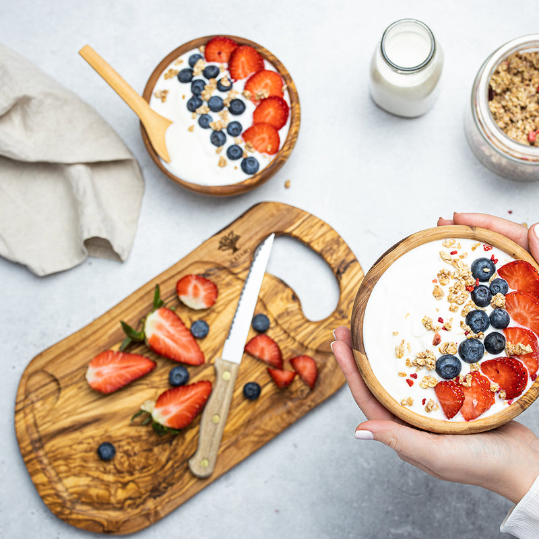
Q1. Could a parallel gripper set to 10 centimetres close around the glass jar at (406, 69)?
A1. Yes

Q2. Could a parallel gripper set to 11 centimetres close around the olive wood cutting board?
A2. No

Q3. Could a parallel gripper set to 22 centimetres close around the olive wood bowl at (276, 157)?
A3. Yes

